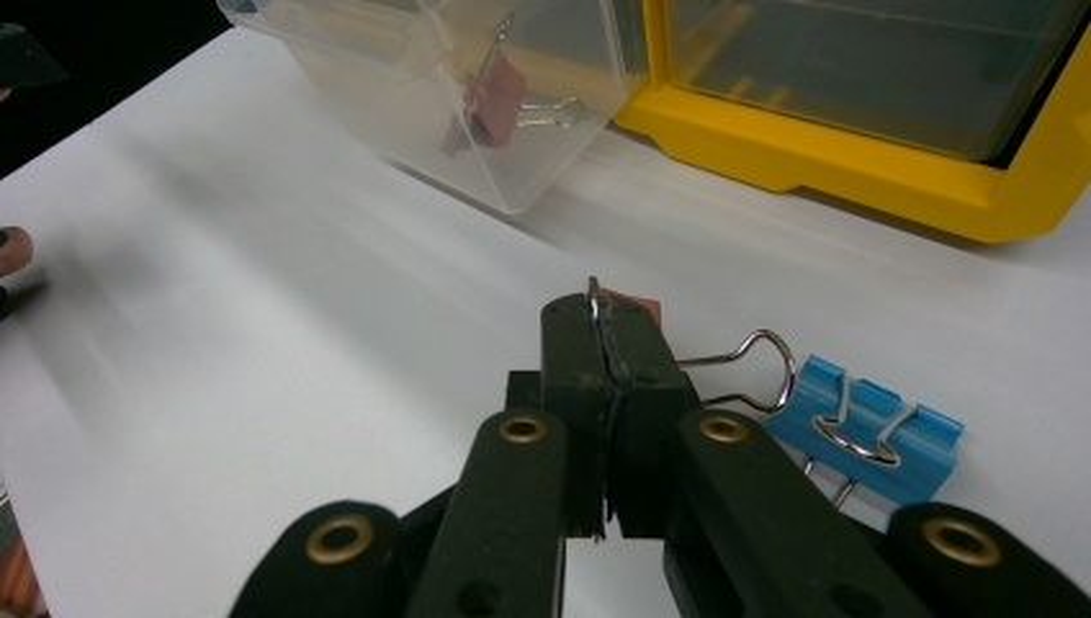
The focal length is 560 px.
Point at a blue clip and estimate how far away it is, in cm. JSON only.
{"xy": [847, 423], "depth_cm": 14.1}
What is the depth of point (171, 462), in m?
0.211
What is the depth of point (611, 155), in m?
0.247
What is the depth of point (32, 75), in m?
0.246
